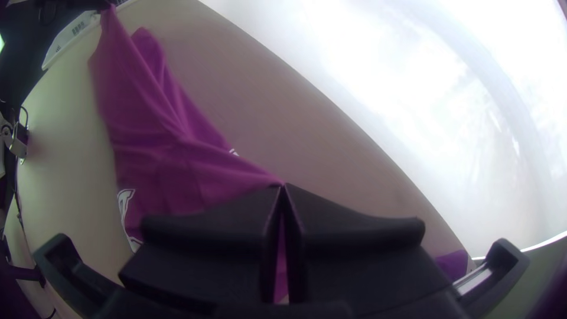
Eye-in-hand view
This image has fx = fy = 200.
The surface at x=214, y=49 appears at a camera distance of 350mm.
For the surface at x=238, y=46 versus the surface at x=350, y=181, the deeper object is the surface at x=238, y=46.
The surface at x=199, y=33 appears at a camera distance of 369mm.
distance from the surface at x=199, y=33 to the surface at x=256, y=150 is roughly 295mm
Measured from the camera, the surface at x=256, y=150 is 273mm away.
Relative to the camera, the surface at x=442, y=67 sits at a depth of 313mm.
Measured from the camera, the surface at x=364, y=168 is 283mm away.
